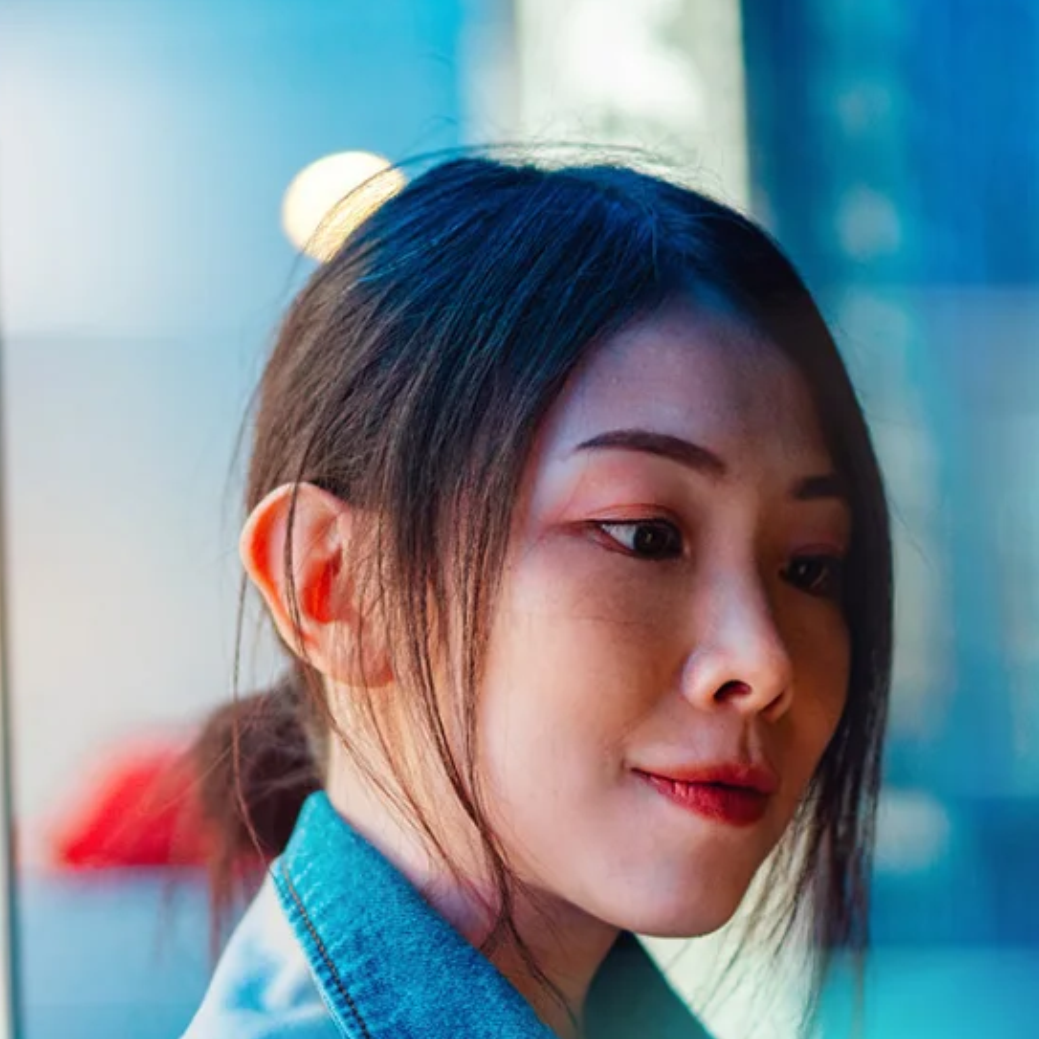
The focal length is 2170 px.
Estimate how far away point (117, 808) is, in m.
1.05
